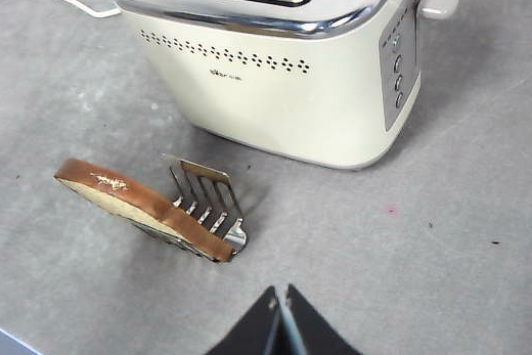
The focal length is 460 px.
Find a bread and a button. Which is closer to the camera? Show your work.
Bread: at (131, 203), depth ≈ 33.1 cm
Button: at (398, 63), depth ≈ 37.8 cm
Depths: 33.1 < 37.8
Closer to the camera: bread
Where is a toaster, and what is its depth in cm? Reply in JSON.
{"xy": [283, 78], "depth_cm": 36.5}
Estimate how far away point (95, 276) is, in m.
0.480
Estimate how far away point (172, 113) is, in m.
0.578
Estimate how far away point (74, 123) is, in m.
0.613
